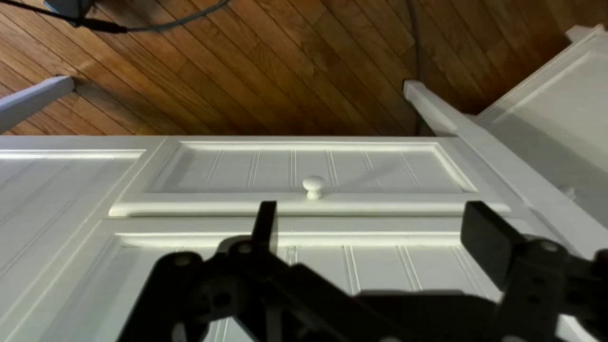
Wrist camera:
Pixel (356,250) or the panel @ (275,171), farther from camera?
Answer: panel @ (275,171)
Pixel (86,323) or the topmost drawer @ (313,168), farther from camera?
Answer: topmost drawer @ (313,168)
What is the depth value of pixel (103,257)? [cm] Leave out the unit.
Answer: 33.6
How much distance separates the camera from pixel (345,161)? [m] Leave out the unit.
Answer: 0.535
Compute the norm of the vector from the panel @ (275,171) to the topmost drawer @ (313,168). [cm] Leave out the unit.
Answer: 5.7
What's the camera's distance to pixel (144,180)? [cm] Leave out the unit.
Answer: 45.9
